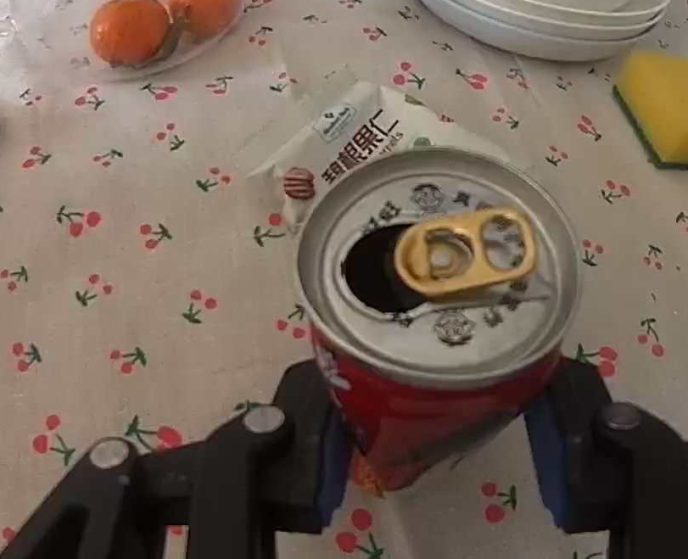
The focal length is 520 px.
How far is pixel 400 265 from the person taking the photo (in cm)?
8.3

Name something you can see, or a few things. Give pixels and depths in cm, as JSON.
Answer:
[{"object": "opened red drink can", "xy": [441, 319], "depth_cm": 7.8}, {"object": "torn white snack wrapper", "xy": [347, 148], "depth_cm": 19.1}]

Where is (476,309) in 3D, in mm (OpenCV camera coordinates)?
(20, 5, 79)

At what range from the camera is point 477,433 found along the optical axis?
0.296ft

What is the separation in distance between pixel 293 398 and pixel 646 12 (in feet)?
0.83

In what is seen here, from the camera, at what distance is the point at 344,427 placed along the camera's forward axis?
93 mm

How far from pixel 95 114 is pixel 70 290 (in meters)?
0.09

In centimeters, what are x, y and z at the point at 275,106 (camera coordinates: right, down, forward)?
(-3.1, -7.3, 21.5)

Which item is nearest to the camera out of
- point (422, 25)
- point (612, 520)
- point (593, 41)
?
point (612, 520)

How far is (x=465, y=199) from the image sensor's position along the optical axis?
8.9cm

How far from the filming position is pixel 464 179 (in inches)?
3.57

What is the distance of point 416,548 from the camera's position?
5.47 inches

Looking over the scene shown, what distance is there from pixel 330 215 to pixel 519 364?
0.04 metres

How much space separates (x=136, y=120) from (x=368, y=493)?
17.1 cm

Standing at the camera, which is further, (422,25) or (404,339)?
(422,25)

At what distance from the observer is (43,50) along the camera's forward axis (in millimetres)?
220

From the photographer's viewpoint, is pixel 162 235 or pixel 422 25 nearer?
pixel 162 235

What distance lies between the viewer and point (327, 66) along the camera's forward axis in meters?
0.23
